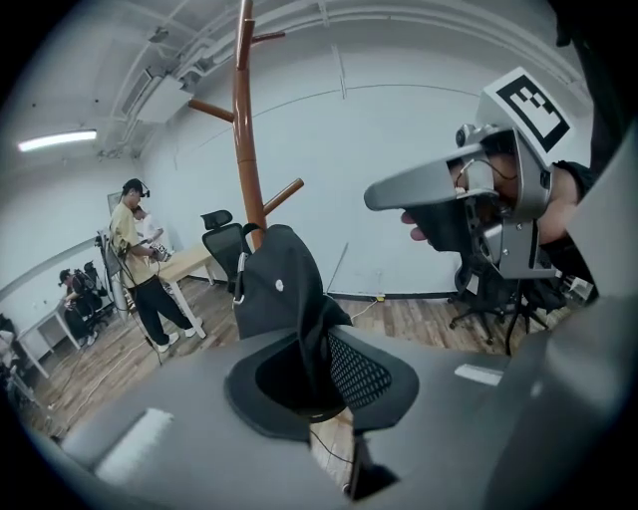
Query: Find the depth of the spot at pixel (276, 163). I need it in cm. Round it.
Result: I'd estimate 137 centimetres.
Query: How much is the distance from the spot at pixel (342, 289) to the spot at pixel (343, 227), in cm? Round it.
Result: The distance is about 72 centimetres.
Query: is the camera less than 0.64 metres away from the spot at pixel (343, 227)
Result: No
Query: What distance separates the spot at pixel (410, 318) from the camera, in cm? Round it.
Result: Its depth is about 129 centimetres.
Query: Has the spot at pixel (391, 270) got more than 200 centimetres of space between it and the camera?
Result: No
